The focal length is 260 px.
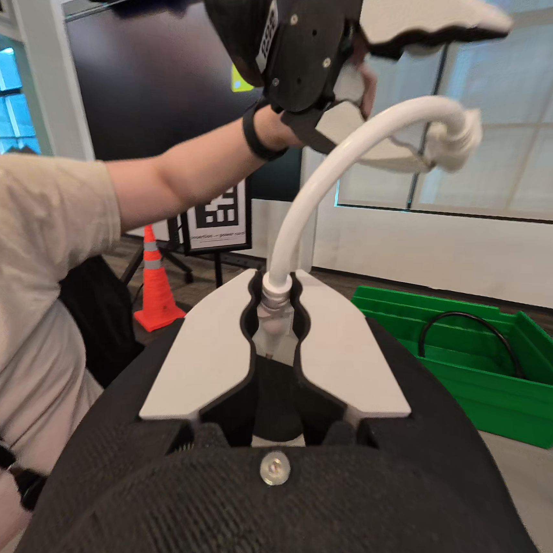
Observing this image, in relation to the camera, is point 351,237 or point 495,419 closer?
point 495,419

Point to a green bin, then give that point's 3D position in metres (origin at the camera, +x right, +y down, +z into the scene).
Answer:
[505, 396], at (0.277, 0.146, 0.303)

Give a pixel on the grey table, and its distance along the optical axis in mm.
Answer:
(539,473), 288 mm

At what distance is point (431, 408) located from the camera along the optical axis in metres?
0.063

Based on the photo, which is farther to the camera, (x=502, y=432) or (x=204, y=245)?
(x=204, y=245)

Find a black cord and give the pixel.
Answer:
(499,335)

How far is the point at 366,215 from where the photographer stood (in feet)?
8.683

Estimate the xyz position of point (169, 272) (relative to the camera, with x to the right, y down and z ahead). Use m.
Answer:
(-1.169, -0.036, 2.849)

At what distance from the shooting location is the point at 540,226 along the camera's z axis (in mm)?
2115

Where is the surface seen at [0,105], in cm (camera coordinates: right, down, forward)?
(-416.1, -257.0, 409.3)

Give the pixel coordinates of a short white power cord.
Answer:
(308,192)

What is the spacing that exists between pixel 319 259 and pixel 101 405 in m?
2.987

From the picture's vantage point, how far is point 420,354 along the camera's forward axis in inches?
17.27

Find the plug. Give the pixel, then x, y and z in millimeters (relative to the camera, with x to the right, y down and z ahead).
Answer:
(274, 316), at (-1, 21, 130)

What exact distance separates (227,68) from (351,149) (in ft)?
5.290

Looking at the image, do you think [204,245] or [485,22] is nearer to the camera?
[485,22]

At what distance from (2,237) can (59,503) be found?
0.370m

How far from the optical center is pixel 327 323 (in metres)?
0.091

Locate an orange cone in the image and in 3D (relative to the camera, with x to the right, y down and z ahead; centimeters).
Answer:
[157, 286], at (-82.1, 7.3, 180.8)

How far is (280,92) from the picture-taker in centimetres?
21.7

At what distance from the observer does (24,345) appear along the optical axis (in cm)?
31.9

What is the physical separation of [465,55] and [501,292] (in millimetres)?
1968

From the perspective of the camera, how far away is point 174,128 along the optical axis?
5.229 ft
